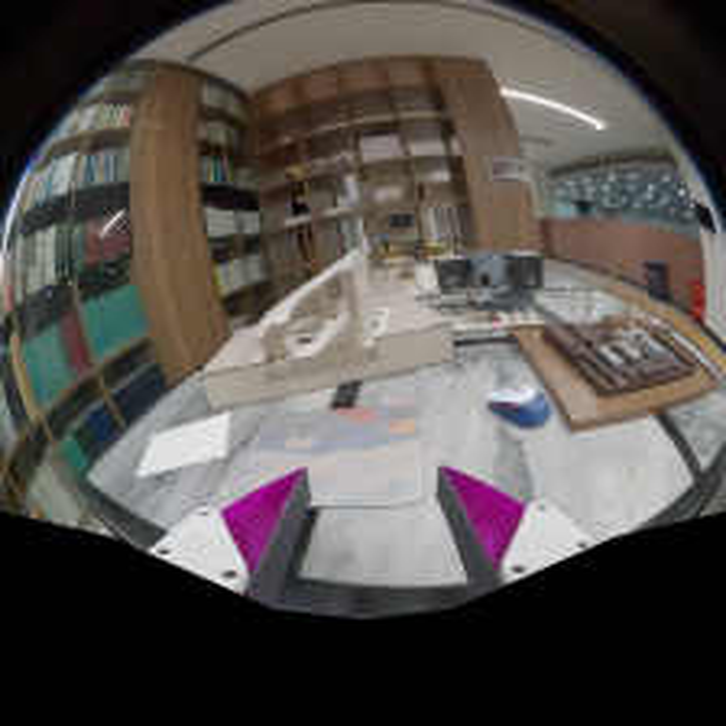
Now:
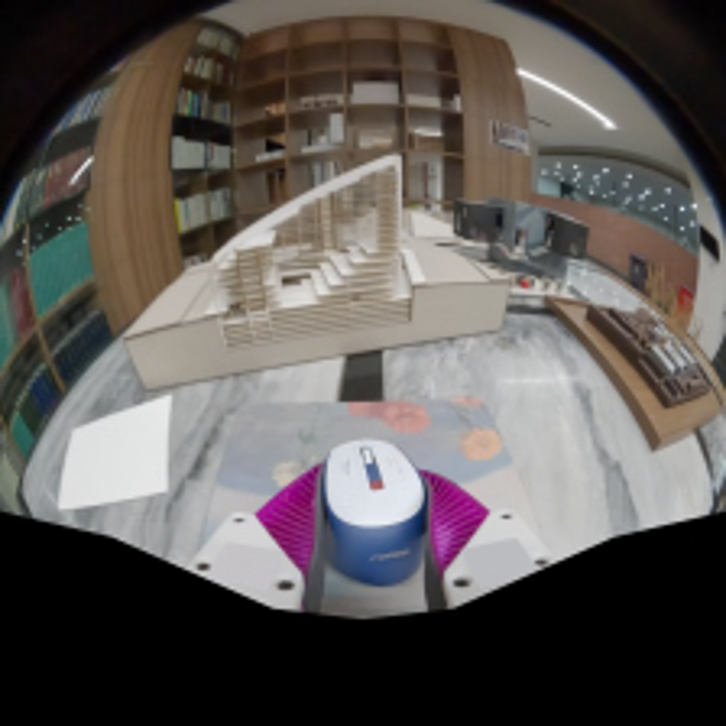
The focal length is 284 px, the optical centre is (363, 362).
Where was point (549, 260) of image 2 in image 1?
[515, 295]
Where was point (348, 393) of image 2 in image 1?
[335, 405]
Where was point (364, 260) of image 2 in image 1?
[341, 326]
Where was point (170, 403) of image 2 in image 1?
[229, 416]
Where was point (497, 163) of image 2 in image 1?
[502, 200]
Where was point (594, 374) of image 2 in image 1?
[526, 381]
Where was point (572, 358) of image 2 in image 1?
[509, 371]
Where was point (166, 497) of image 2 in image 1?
[224, 458]
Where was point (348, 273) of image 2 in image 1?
[333, 335]
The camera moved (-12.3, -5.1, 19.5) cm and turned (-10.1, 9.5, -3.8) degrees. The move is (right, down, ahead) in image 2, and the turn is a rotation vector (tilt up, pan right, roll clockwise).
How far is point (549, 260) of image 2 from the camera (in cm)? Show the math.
In image 1: (515, 295)
Lens distortion: too large to triangulate
Estimated depth ≈ 55.5 cm
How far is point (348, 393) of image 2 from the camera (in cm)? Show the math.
In image 1: (335, 405)
Lens distortion: small
Corrected for the turn = (335, 405) rotated by (10.1, -9.5, 3.8) degrees = (285, 352)
Shift in x = 285 - 348 = -63 px
Pixels from centre = 285 - 363 = -78 px
Depth = (focal length * move right - pixels from centre * move ahead) / shift = (284 * (-12.3) - (-78) * 19.5) / (-63) = (-3493.2 - (-1521)) / (-63) = -1972.2 / (-63) = 31.3 cm
